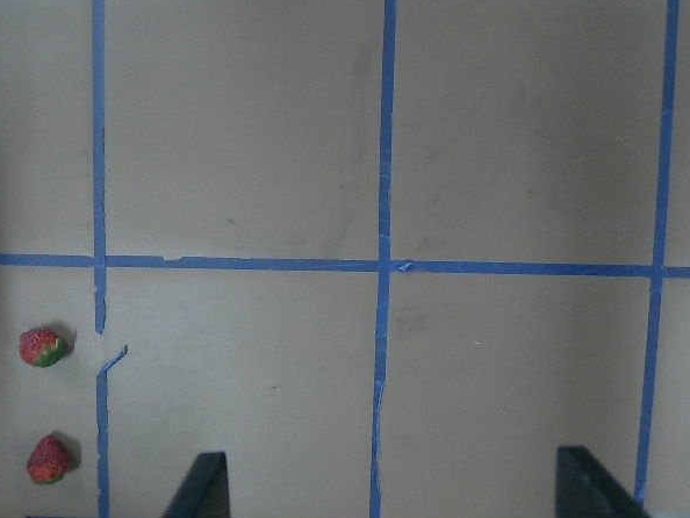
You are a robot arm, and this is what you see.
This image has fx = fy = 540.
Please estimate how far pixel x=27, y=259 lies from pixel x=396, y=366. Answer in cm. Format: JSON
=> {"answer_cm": 33.2}
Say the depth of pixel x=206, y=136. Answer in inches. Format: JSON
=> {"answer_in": 18.0}
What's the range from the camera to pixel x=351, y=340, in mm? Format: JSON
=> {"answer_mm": 469}
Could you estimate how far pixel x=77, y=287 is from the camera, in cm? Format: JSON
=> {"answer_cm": 46.6}
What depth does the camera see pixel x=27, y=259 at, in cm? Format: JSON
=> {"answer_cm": 46.4}
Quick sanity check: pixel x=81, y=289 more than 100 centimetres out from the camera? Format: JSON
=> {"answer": false}
